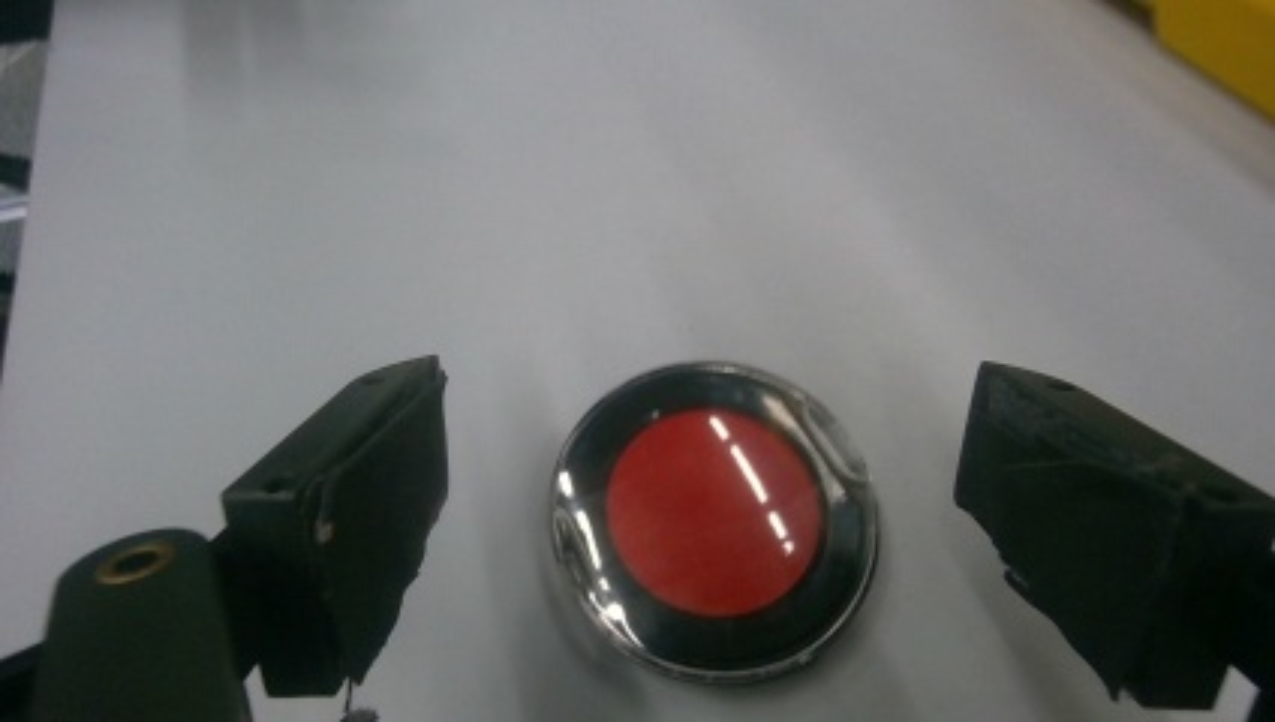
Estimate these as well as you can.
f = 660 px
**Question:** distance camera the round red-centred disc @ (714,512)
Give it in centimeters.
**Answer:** 12.2 cm or so.

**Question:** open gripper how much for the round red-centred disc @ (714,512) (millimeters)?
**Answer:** About 40 mm across.

